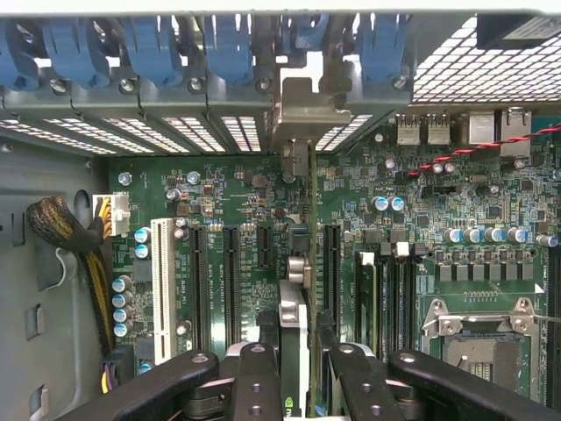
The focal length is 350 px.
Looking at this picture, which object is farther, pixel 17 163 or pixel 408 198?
pixel 408 198

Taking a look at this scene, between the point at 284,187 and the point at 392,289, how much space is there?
9.2cm

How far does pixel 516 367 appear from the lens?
0.713 feet

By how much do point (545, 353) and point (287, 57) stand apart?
24.5 cm

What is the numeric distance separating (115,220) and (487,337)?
0.773ft

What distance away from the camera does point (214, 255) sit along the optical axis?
0.212m

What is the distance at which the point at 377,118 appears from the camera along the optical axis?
0.410 feet

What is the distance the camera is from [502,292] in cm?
21.6

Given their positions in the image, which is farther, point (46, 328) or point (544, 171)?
point (544, 171)

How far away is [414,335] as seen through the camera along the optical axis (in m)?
0.214

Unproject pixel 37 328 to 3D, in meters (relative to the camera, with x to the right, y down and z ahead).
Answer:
(-0.110, 0.052, 0.155)

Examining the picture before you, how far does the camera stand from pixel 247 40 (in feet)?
0.291

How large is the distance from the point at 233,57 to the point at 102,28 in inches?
1.46

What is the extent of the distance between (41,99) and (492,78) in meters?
0.165

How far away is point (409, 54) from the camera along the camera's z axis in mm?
100

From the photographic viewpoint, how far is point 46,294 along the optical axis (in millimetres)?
161

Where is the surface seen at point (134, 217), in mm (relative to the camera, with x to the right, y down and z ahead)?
(-88, 2, 210)

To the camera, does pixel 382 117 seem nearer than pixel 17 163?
Yes

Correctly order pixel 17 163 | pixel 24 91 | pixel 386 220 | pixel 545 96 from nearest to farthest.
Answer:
pixel 24 91, pixel 17 163, pixel 545 96, pixel 386 220

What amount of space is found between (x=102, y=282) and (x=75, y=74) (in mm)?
142

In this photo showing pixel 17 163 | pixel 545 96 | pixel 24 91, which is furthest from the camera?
pixel 545 96

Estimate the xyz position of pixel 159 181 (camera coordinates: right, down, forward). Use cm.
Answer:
(-7.3, -2.0, 21.0)

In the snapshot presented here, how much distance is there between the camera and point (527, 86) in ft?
0.502
